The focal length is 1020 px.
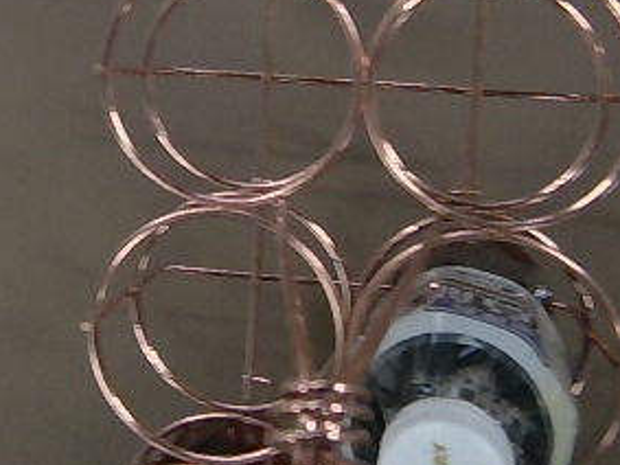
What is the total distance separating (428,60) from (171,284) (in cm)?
17.4

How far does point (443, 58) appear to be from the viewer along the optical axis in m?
0.52

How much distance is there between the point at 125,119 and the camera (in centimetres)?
52.8

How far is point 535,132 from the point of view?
20.25 inches

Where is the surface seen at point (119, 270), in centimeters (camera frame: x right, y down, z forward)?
(-10.0, 2.0, 53.2)

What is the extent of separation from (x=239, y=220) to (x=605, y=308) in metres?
0.18

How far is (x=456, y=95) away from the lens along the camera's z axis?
51.6cm

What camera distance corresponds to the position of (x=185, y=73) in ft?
1.70

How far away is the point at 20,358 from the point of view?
536mm

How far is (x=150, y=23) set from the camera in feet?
1.72

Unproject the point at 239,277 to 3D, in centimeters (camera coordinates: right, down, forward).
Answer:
(-3.6, 2.3, 52.8)

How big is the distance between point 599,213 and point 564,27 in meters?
0.09

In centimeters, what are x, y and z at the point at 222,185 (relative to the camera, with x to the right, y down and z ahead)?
(-4.4, -2.4, 51.4)

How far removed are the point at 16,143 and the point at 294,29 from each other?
16.0 cm

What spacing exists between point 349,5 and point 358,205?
10.2cm

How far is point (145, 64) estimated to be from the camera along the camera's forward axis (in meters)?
0.52

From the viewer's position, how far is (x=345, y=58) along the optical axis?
1.702 ft

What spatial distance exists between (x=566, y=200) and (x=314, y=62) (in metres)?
0.14
